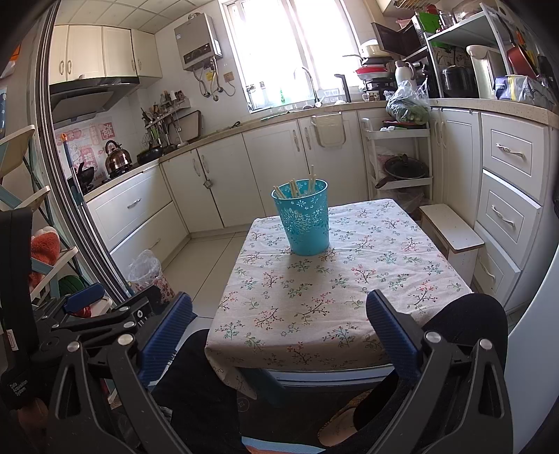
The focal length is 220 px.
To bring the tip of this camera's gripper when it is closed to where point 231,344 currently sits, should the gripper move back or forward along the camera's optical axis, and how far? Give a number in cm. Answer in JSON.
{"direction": "forward", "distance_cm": 21.0}

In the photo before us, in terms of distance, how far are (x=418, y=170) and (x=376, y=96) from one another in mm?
583

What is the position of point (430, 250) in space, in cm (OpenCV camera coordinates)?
(33.8, 3.7, 39.6)

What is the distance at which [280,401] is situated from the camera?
524mm

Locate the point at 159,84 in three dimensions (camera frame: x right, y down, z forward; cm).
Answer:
(-123.2, -152.4, 152.5)

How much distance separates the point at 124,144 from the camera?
1.54 m

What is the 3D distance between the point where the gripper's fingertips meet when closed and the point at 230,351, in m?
0.29

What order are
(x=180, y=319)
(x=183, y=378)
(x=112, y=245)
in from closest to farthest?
(x=180, y=319), (x=183, y=378), (x=112, y=245)

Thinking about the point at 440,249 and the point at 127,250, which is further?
the point at 127,250

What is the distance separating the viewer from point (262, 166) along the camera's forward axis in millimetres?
1375

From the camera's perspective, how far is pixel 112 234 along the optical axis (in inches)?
40.46

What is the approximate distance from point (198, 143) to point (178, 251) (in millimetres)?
877

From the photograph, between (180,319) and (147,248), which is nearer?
(180,319)

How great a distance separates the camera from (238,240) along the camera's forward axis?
5.266 feet

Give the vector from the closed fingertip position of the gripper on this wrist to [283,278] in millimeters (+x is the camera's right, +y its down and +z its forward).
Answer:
(5, 62, 346)

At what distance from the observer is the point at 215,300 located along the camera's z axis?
1092mm

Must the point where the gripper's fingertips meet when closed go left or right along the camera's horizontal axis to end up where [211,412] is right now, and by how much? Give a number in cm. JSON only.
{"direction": "left", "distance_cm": 10.8}

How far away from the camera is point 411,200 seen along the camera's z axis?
3.546ft

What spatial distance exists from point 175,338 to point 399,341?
0.345 feet

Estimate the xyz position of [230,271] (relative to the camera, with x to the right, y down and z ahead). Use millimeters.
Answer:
(-308, 230, 1282)

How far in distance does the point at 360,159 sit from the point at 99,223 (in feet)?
5.39

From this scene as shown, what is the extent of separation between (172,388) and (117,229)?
47.13 inches

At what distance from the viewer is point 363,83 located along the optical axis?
1.37 metres

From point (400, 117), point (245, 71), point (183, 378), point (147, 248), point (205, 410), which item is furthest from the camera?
point (245, 71)

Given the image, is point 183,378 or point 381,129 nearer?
point 183,378

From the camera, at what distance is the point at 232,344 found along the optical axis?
1.114 ft

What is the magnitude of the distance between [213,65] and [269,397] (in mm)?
2188
